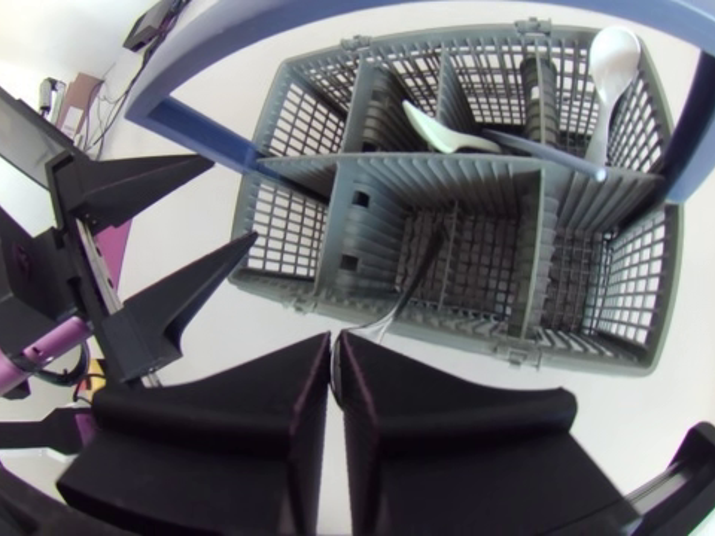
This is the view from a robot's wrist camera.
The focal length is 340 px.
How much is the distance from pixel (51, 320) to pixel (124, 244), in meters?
I'd say 0.513 m.
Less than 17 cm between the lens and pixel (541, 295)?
yes
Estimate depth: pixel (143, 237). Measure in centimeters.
Looks like 48.2 cm.
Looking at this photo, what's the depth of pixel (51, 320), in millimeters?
The camera is 104 mm from pixel (51, 320).
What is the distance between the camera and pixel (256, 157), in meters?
I'd estimate 0.191 m.
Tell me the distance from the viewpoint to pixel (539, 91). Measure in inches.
The camera is 5.0 in from pixel (539, 91).
